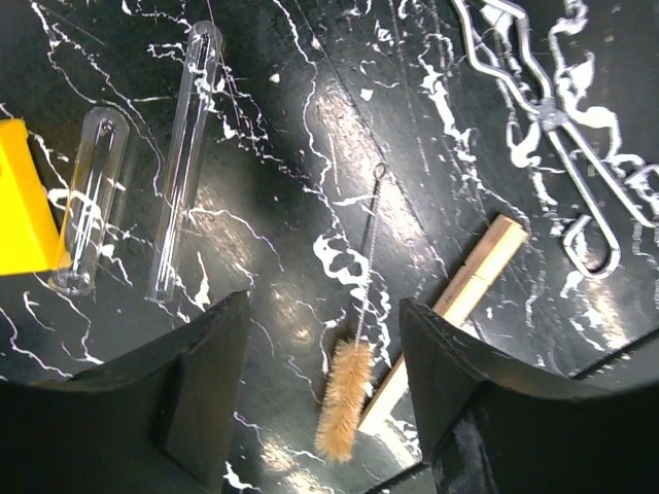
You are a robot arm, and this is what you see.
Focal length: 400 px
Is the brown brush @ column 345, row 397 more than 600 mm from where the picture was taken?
nope
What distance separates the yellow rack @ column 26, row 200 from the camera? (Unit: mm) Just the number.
200
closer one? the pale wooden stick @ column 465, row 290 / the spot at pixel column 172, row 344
spot at pixel column 172, row 344
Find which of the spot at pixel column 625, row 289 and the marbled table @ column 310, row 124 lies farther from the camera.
spot at pixel column 625, row 289
